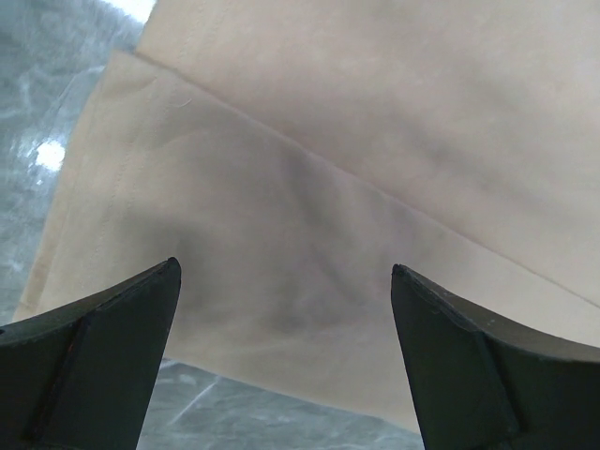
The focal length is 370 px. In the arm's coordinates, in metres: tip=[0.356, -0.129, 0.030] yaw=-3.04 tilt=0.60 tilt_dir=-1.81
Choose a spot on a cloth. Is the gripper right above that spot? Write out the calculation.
Cloth: at (286, 244)
Going straight down, the gripper lands at: (276, 253)
Offset right in the image: about 0.004 m
Offset up in the image: about 0.005 m
Image right, in the arm's axes = (cos(yaw), sin(yaw)) = (cos(-3.04), sin(-3.04)) = (-0.995, -0.101)
Image up, in the arm's axes = (-sin(yaw), cos(yaw)) = (0.101, -0.995)
Move = offset right * image right + offset up * image up = 0.004 * (-0.995, -0.101) + 0.005 * (0.101, -0.995) = (-0.003, -0.005) m
Target = tip + move = (0.356, -0.129) + (-0.003, -0.005) = (0.353, -0.134) m
Distance to move = sqrt((-0.003)^2 + (-0.005)^2) = 0.006 m
Lined up (within 0.02 m)? 0.006 < 0.02, so yes
